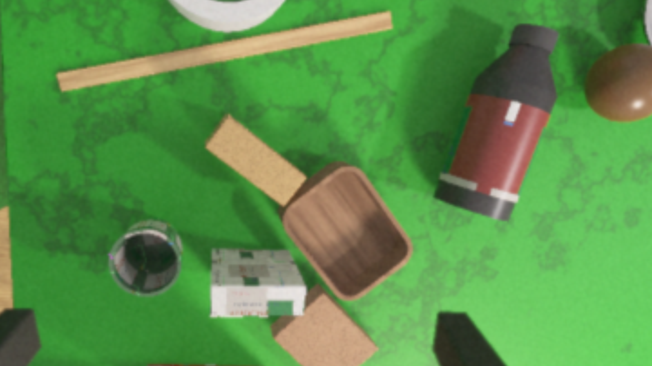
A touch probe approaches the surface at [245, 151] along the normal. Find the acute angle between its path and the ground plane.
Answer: 90 degrees
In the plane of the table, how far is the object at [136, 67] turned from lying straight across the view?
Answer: 10 degrees
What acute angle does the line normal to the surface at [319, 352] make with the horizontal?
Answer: 90 degrees
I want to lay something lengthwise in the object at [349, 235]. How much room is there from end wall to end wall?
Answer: 8.6 cm
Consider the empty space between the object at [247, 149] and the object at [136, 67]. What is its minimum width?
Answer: 3.6 cm
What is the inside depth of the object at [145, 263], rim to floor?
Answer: 5.1 cm
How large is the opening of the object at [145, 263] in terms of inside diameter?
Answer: 4.1 cm
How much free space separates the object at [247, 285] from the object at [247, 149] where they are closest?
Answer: 4.6 cm
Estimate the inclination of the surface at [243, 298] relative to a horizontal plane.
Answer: 0 degrees
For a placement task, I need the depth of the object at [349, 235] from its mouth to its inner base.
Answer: 2.7 cm
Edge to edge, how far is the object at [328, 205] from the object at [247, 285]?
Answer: 0.9 cm
